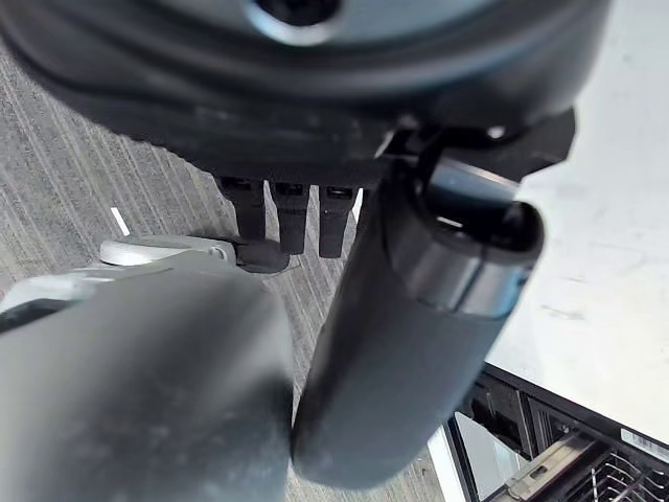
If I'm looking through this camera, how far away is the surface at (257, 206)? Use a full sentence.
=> The distance between the lens and the surface at (257, 206) is 0.140 m.
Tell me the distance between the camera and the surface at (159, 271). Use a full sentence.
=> Relative to the camera, the surface at (159, 271) sits at a depth of 0.087 m.
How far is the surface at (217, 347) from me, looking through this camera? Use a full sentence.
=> Judging by eye, the surface at (217, 347) is 0.076 m from the camera.
